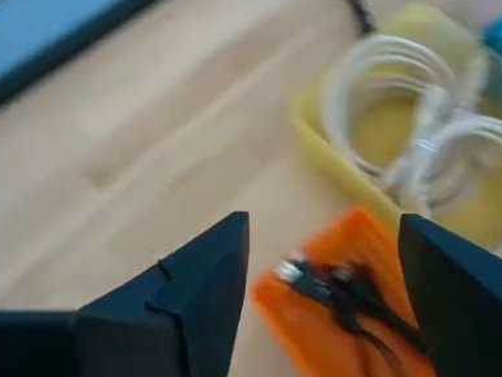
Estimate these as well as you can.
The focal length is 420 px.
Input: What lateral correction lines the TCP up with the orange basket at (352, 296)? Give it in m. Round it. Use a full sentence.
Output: The left/right gap between the gripper fingers and the orange basket at (352, 296) measures 0.05 m right.
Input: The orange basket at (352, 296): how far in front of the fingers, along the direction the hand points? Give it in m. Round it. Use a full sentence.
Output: The axial distance from the jaws to the orange basket at (352, 296) is 0.19 m.
